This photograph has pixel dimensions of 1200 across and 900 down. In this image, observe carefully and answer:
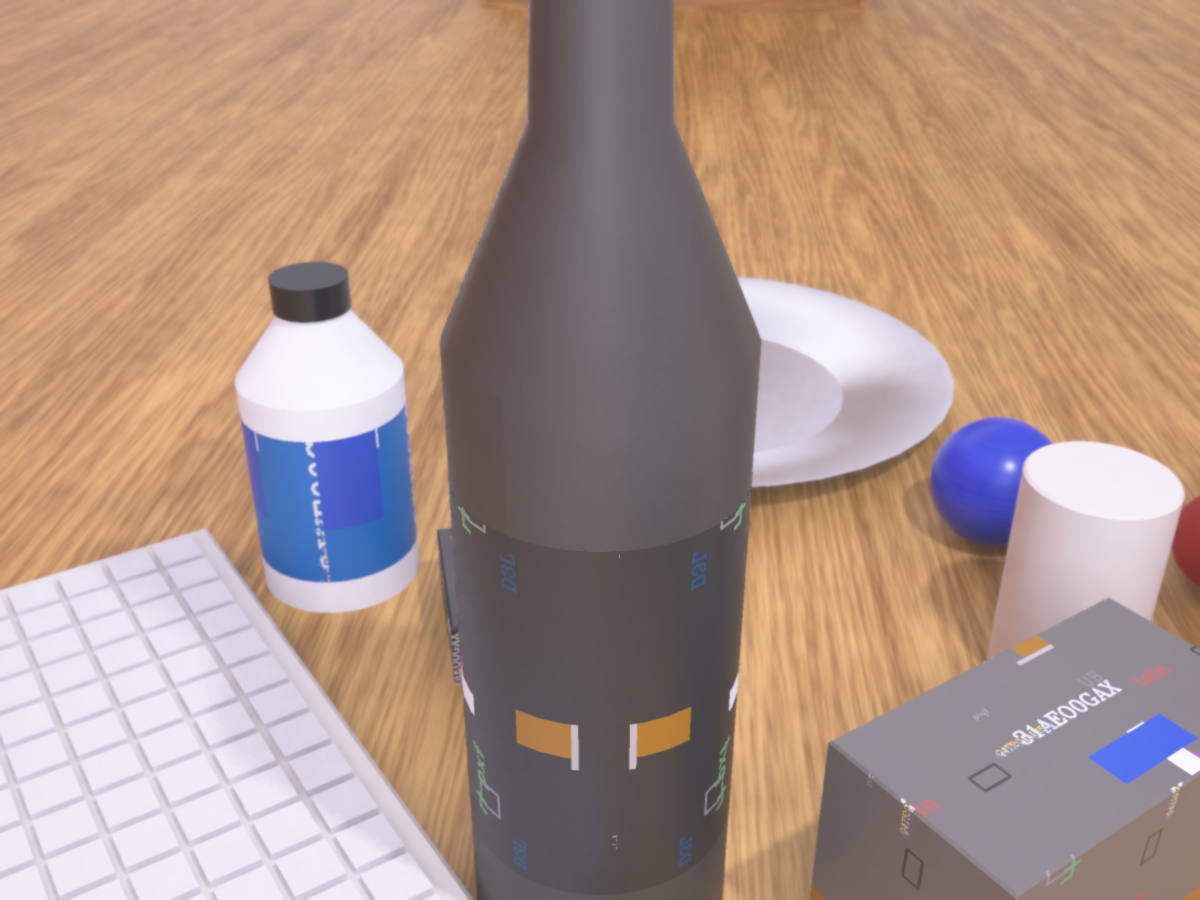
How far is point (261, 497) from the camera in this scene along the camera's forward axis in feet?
1.624

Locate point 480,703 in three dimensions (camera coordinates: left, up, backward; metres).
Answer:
(0.031, -0.065, -0.322)

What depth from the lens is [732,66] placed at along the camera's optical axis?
1.404 m

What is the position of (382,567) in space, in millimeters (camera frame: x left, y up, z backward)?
(89, -48, -510)

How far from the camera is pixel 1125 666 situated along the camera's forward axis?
0.358m

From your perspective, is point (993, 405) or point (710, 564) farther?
point (993, 405)

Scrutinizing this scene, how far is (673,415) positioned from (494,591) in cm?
6.5

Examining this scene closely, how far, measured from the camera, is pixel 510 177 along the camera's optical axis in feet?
0.890

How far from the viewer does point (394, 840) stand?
0.381 metres

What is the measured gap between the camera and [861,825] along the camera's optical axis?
32.9 cm

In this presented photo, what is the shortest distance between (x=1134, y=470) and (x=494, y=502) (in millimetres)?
263

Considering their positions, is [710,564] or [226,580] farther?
[226,580]

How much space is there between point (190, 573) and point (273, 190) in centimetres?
57.0

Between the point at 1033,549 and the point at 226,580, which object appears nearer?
the point at 1033,549

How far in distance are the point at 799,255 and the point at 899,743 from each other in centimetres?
58.8

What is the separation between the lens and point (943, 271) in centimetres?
84.8

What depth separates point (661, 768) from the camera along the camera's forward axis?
317 millimetres
